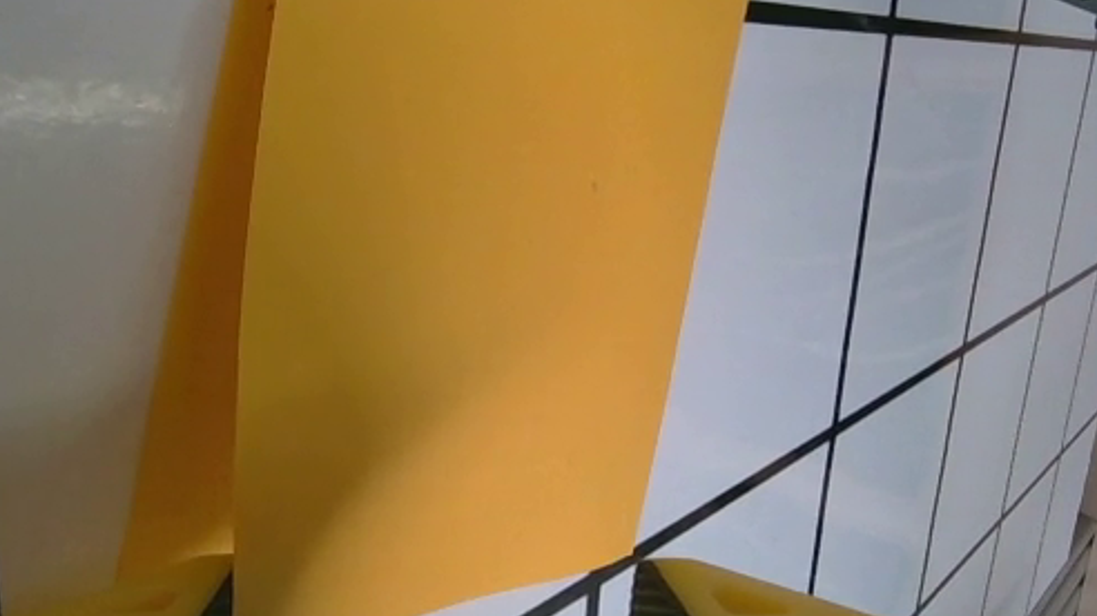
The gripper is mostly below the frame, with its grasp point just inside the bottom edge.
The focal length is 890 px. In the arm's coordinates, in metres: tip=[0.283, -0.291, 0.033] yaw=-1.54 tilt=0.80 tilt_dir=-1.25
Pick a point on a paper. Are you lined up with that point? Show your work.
Paper: pixel (484, 181)
Spot straight below the gripper: (319, 519)
Error right in the picture ≈ 0.029 m
Error up in the picture ≈ 0.038 m
Picture right, in the arm's axes = (cos(yaw), sin(yaw)) = (cos(-1.54), sin(-1.54)) = (0.031, -1.000)
Picture up, in the arm's axes = (-sin(yaw), cos(yaw)) = (1.000, 0.031)
Move = error right * picture right + error up * picture up = 0.029 * (0.031, -1.000) + 0.038 * (1.000, 0.031) = (0.039, -0.028) m
Goal = tip + move = (0.283, -0.291) + (0.039, -0.028) = (0.322, -0.319) m
Distance to move = sqrt(0.039^2 + (-0.028)^2) = 0.048 m
Lined up (within 0.02 m)? 0.048 >= 0.02, so no
